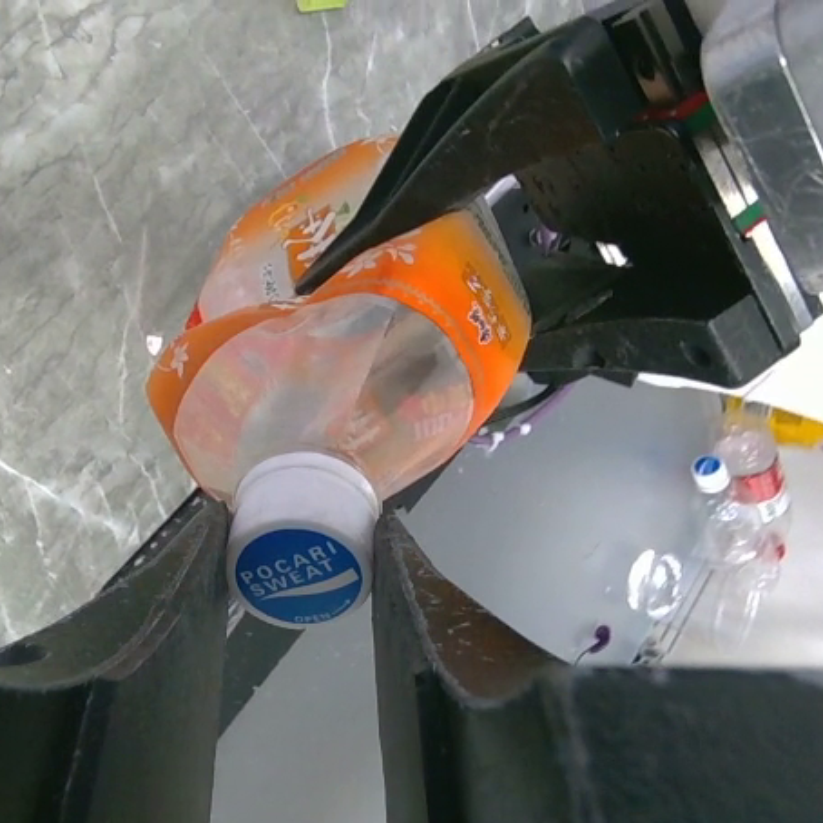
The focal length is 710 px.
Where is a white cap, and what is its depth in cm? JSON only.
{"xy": [305, 506], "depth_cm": 13.3}
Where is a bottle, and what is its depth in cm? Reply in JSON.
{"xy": [305, 408], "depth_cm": 16.2}
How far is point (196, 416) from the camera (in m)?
0.182
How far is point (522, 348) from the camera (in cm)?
19.1
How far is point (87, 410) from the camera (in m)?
0.330
